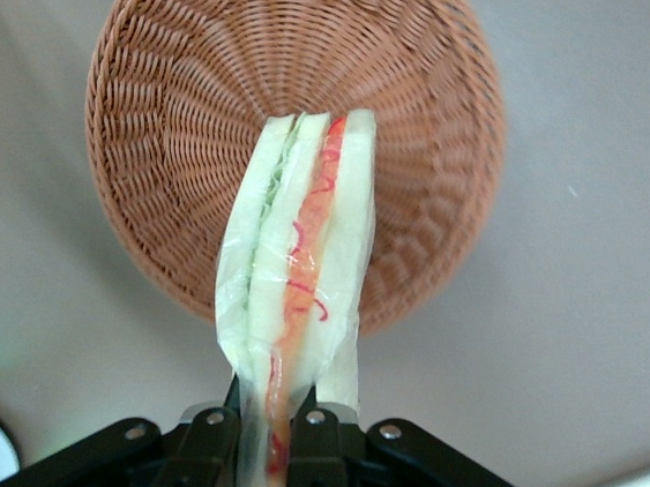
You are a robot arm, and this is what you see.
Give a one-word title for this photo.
Sandwich

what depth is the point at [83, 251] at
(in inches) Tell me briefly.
16.5 in from the camera.

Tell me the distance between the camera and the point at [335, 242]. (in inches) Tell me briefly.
Close to 6.0 in.

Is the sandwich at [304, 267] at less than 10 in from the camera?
yes

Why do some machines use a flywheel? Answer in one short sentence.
A flywheel stores spinning energy and helps keep the machine's speed steady.

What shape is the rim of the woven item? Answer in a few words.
Roughly round

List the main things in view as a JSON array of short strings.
["wrapped sandwich", "wicker basket", "black gripper", "pale grey surface"]

